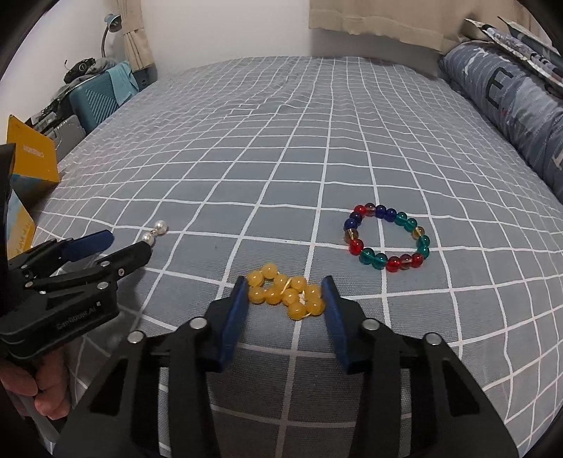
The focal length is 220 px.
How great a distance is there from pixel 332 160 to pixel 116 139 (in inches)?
21.47

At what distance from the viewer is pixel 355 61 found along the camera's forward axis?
635 mm

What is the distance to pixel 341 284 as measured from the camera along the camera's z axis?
4.86 inches

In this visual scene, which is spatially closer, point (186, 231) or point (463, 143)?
point (186, 231)

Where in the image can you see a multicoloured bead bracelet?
[387,238]

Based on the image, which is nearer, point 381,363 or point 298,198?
point 381,363

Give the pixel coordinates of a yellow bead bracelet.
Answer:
(286, 296)

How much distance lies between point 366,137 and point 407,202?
0.491ft

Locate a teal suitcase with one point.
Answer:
(93,102)

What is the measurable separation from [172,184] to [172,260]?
0.347 feet

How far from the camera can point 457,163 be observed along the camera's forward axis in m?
0.236

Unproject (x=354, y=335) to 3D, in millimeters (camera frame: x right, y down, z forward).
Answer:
(25, 40, 72)

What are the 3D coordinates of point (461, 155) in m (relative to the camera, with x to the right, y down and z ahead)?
(0.288, -0.122, 0.256)

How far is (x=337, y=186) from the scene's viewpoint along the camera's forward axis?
0.192 meters

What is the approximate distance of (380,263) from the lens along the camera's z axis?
12.7cm

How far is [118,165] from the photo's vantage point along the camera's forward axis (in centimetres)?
27.4

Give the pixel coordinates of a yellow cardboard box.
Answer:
(31, 162)

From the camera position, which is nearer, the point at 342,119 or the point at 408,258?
the point at 408,258

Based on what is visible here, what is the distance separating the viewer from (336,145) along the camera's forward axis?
0.829 ft

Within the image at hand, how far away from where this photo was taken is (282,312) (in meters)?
0.112

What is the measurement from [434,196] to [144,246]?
261 millimetres
